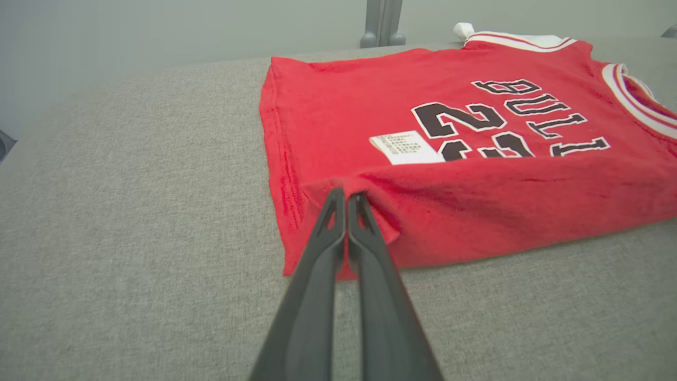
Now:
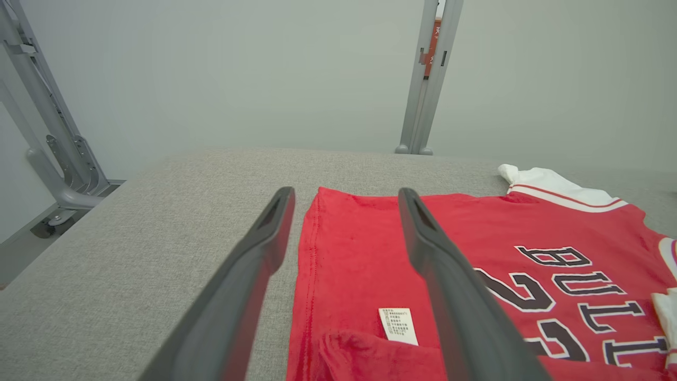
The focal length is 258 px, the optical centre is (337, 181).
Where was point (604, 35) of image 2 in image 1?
out of view
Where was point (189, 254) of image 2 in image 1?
[106, 258]
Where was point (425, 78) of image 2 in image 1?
out of view
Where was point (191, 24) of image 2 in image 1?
out of view
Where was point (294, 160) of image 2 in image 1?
[228, 80]
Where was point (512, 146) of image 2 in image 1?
[496, 19]
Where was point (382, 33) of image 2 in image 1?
out of view
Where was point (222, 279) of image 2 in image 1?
on the gripper
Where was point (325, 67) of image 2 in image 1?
out of view
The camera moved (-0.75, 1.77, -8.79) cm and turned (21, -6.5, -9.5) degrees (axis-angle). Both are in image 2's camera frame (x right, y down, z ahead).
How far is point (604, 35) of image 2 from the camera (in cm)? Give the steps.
In image 1: out of view, so can't triangulate
Depth: about 56.9 cm
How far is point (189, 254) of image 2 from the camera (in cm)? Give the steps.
In image 1: (106, 258)
Lens distortion: too large to triangulate
Depth: about 25.3 cm
